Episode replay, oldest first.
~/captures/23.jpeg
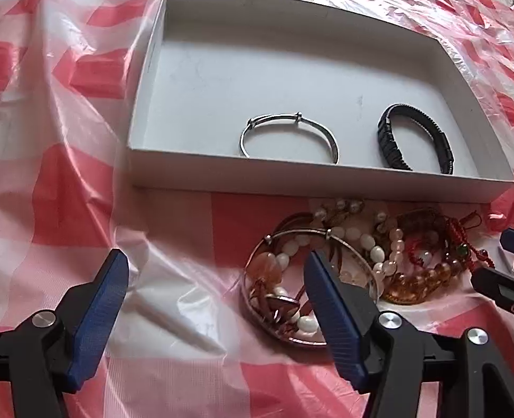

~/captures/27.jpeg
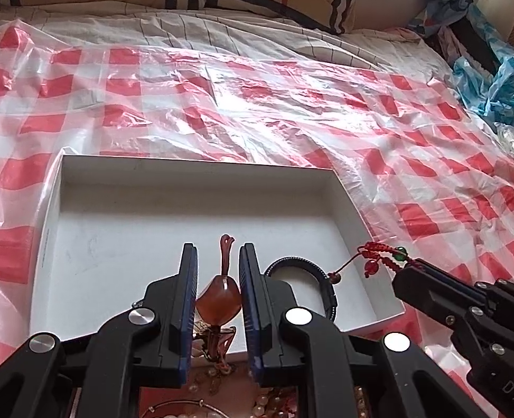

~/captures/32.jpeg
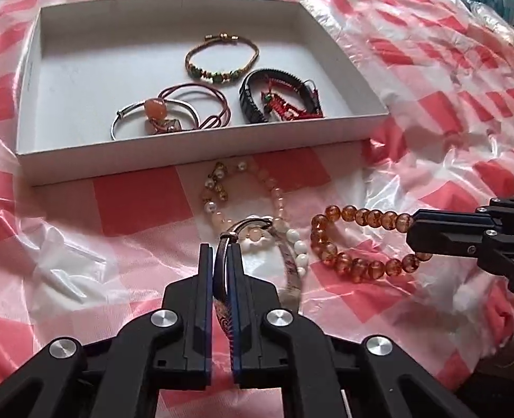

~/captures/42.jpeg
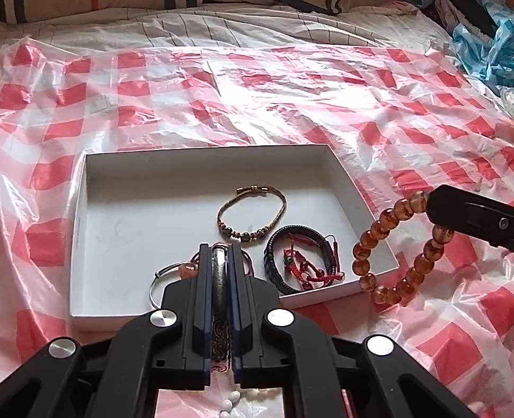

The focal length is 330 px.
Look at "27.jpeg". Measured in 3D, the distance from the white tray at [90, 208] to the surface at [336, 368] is 0.265 metres.
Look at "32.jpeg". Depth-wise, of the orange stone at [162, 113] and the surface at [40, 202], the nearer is the surface at [40, 202].
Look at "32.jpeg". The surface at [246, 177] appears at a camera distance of 0.226 metres.
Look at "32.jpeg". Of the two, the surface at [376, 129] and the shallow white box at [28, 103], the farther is the surface at [376, 129].
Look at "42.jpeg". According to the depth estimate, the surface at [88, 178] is 0.318 metres from the camera.
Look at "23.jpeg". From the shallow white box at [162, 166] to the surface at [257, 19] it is 0.186 metres.
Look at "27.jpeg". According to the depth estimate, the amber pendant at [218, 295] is 0.118 metres from the camera.
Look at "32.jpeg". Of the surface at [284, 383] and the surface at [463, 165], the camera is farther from the surface at [463, 165].
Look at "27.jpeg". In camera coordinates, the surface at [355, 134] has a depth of 0.516 metres.
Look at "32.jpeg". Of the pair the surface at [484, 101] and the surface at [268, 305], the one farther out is the surface at [484, 101].
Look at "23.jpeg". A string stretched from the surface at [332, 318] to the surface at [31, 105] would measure 0.206 metres.
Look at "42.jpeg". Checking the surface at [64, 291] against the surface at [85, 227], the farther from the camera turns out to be the surface at [85, 227].
